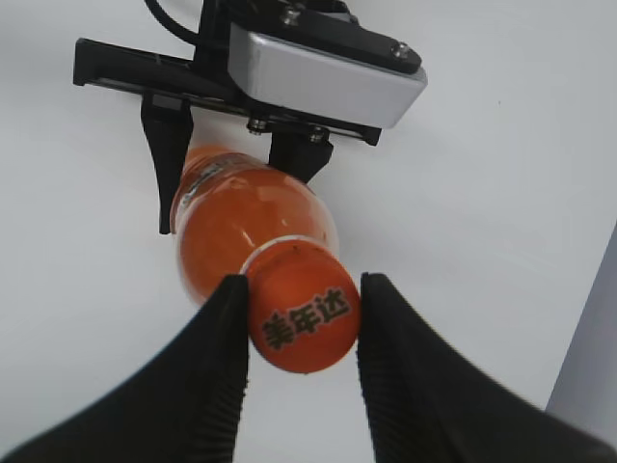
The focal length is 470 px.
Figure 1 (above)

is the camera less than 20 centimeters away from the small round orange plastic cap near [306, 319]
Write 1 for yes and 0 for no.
1
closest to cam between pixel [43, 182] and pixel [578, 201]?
pixel [43, 182]
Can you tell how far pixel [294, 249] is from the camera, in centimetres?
12.4
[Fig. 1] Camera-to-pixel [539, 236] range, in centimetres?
43.4
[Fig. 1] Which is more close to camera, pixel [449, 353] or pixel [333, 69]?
pixel [449, 353]
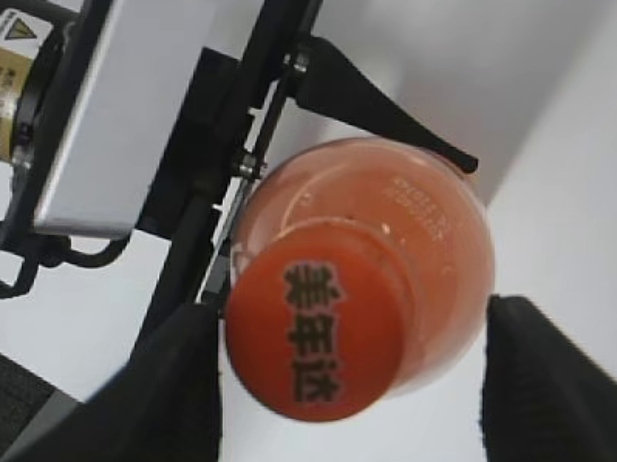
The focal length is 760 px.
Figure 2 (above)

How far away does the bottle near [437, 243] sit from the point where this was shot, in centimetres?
14.8
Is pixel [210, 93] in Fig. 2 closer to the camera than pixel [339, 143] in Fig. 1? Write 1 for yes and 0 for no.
1
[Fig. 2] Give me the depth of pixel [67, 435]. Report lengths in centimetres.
8.4
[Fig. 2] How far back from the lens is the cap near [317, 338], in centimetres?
11.7
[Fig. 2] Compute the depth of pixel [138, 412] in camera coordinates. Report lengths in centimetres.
8.7
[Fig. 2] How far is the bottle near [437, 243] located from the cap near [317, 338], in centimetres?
4.2
